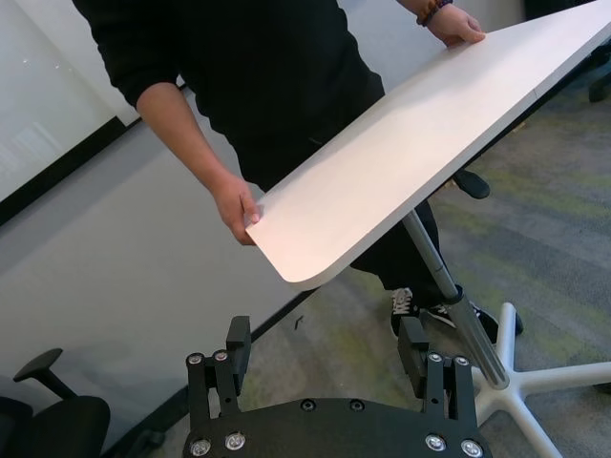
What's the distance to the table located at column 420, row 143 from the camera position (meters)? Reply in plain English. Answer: Seen from the camera, the table located at column 420, row 143 lies at a depth of 0.509 m.
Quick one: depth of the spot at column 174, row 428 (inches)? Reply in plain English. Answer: The z-distance from the camera to the spot at column 174, row 428 is 61.3 in.
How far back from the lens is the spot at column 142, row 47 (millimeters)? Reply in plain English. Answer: The spot at column 142, row 47 is at a depth of 642 mm.
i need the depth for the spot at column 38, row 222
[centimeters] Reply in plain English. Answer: From the viewpoint of this photo, the spot at column 38, row 222 is 125.3 cm away.
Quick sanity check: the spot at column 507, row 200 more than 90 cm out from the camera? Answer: yes
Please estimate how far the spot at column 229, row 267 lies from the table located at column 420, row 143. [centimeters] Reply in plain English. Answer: Measured point to point, the spot at column 229, row 267 and the table located at column 420, row 143 are 117.4 cm apart.
